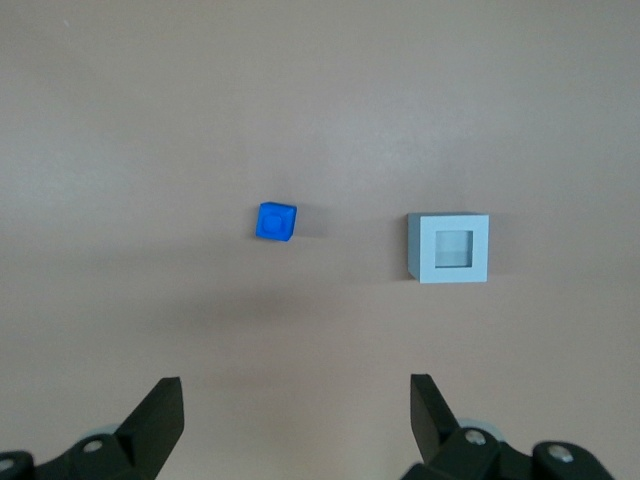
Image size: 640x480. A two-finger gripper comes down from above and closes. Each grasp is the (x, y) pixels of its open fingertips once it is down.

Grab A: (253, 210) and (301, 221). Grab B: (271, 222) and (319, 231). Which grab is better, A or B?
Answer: A

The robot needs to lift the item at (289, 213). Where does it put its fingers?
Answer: [[252, 217], [300, 225]]

